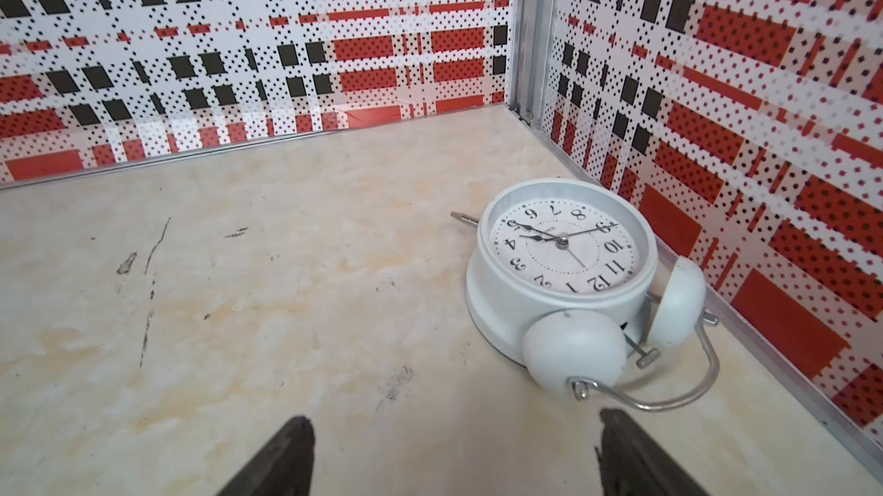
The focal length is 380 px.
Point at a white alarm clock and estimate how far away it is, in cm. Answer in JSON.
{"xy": [563, 258], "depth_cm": 22.7}
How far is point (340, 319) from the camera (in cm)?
25.2
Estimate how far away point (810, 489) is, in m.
0.178
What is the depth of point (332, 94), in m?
0.473
